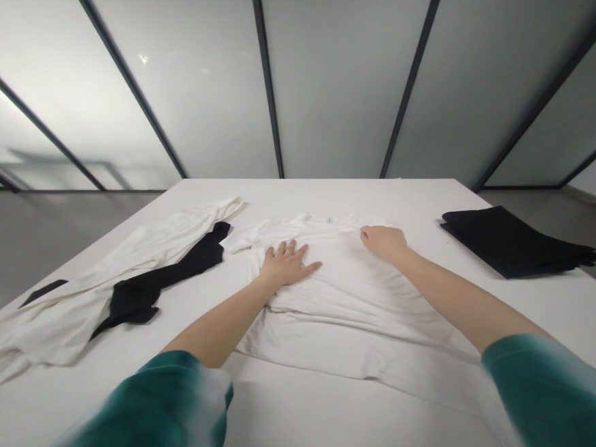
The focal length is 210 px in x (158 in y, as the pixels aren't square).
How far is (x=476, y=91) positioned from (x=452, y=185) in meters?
1.377

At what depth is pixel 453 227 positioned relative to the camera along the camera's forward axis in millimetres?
592

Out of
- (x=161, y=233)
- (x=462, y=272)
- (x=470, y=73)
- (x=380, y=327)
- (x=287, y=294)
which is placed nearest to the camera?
(x=380, y=327)

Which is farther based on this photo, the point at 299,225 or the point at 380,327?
the point at 299,225

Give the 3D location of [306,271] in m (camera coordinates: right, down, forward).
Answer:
(0.019, 0.140, 0.468)

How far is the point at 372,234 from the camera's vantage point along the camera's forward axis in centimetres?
47.4

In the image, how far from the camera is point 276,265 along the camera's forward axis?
0.460 metres

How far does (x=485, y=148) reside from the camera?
5.963 ft

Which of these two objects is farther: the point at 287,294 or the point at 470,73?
the point at 470,73

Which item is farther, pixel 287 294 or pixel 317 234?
pixel 317 234

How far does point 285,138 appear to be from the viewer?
189.5 centimetres

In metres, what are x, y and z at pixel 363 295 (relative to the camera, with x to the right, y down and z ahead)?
(0.131, 0.191, 0.418)

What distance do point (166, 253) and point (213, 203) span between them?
29.1cm

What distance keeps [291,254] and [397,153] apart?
6.343ft

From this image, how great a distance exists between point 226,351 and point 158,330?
16.4 cm

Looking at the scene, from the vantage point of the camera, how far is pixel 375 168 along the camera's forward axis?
2.063 metres

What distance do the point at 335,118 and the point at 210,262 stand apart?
1.815 meters

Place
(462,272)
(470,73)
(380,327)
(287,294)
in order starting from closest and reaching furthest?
1. (380,327)
2. (287,294)
3. (462,272)
4. (470,73)

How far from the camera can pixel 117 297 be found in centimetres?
42.5

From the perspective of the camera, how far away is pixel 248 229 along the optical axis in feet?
2.049

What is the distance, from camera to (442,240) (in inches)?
21.95

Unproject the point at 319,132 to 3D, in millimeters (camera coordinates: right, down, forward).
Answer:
(187, -1033, 1822)

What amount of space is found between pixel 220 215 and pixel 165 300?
0.337 metres
